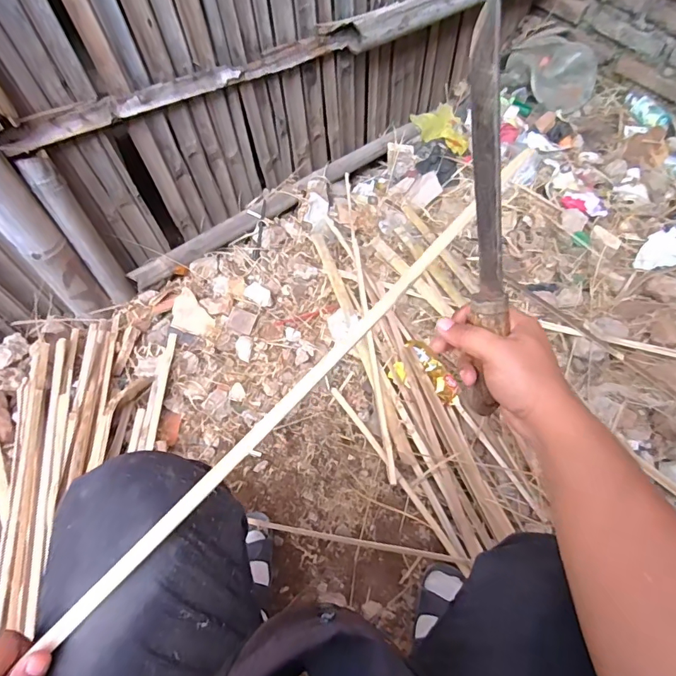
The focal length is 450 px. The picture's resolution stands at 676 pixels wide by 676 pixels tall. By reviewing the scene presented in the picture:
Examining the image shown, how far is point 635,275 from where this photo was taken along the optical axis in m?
0.997

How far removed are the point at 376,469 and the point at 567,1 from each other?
1.446 metres

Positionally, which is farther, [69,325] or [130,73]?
[69,325]

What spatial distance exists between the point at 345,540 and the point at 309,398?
275mm

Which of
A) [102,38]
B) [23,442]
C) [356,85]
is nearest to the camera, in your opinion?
[102,38]

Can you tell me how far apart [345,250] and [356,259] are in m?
0.060

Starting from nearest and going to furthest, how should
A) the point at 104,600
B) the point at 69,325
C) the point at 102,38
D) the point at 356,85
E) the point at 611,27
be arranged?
1. the point at 104,600
2. the point at 102,38
3. the point at 69,325
4. the point at 356,85
5. the point at 611,27

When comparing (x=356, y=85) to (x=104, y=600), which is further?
(x=356, y=85)

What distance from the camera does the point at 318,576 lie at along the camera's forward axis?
74.9cm

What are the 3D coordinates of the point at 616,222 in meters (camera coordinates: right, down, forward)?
(0.682, -0.283, 1.096)

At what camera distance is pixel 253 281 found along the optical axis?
981 mm

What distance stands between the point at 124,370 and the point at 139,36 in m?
0.576

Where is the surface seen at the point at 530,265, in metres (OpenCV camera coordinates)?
(0.446, -0.169, 1.040)

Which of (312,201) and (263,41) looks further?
(312,201)

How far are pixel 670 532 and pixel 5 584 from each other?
2.890ft

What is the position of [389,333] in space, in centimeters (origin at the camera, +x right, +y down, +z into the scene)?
(10.7, -0.8, 93.7)

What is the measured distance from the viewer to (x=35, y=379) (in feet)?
2.752

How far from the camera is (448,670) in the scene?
0.369m

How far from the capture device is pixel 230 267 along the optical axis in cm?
99.3

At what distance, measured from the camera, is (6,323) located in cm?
91.7

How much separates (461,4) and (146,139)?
786 millimetres

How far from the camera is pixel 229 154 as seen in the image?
965 mm

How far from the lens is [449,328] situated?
0.395 m
